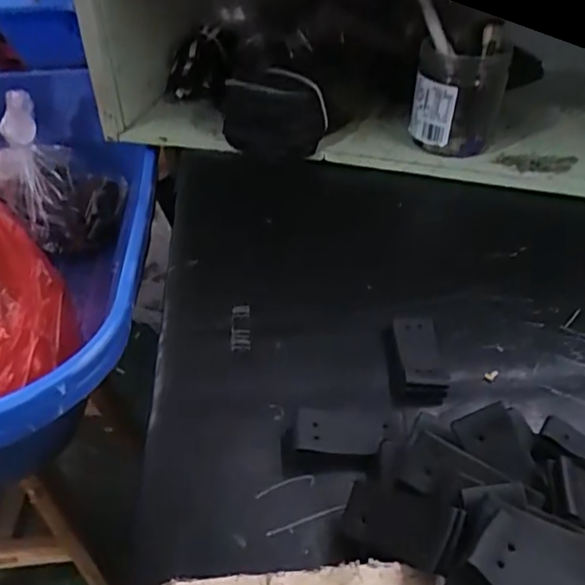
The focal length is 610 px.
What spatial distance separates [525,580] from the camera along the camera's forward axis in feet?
0.751

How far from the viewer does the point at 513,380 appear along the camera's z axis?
0.382 metres

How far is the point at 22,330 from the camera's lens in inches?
18.88

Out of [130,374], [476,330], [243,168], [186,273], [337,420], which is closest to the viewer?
[337,420]

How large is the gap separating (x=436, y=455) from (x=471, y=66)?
15.81 inches

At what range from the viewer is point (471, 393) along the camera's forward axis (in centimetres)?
37.0

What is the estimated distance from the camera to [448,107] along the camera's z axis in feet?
1.848

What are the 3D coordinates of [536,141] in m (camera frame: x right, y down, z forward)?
(0.248, -0.153, 0.624)

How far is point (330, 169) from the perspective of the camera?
616 mm

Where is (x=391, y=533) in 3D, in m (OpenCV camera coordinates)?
(0.044, 0.107, 0.272)

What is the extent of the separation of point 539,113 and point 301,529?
0.583 m

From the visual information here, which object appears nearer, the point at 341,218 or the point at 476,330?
the point at 476,330

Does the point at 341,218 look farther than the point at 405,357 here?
Yes

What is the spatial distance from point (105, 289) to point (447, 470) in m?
0.562

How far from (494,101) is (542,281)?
20.7 centimetres

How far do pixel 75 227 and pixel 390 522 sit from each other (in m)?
0.591

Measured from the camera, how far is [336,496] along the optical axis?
1.030ft

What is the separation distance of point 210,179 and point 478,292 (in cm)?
33.7

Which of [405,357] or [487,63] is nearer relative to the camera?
[405,357]

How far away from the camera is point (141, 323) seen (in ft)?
4.995

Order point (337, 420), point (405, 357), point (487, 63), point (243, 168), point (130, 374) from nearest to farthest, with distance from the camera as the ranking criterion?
1. point (337, 420)
2. point (405, 357)
3. point (487, 63)
4. point (243, 168)
5. point (130, 374)

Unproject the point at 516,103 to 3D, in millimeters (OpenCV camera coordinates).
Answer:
(261, -220, 715)

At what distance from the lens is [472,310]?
0.438 meters
